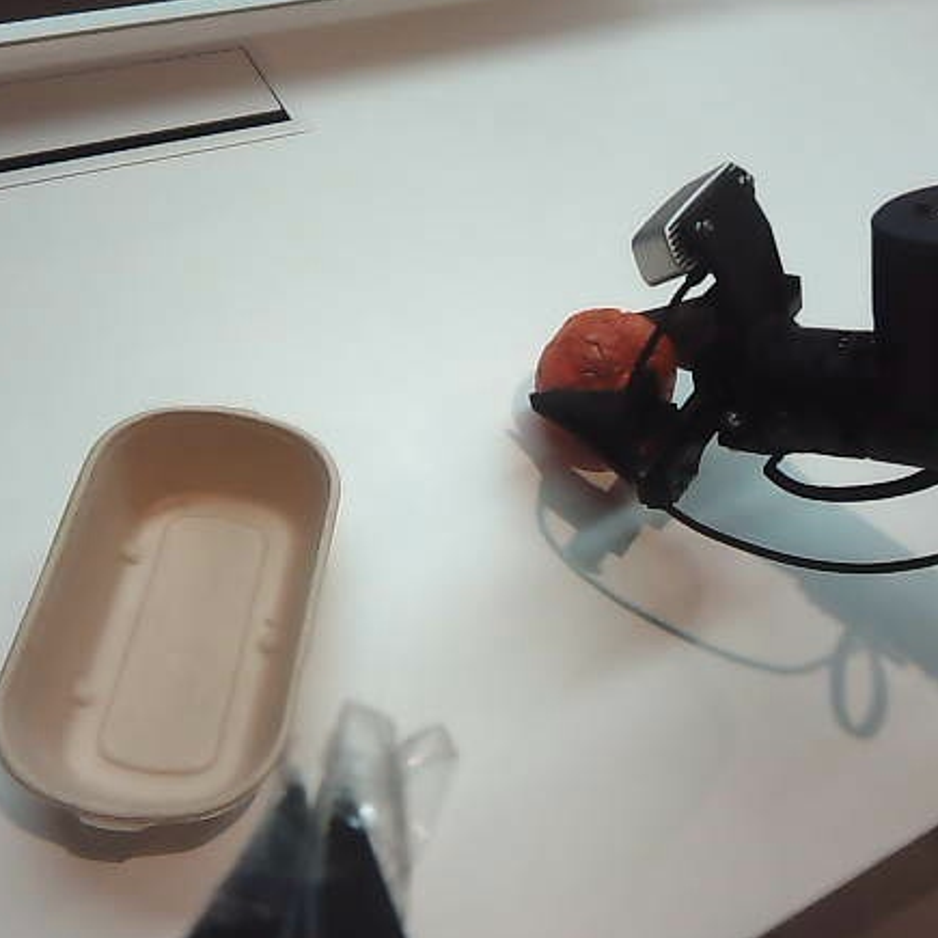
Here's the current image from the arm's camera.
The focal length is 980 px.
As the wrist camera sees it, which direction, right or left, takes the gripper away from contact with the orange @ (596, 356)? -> left
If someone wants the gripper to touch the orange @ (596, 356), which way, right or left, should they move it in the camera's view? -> right
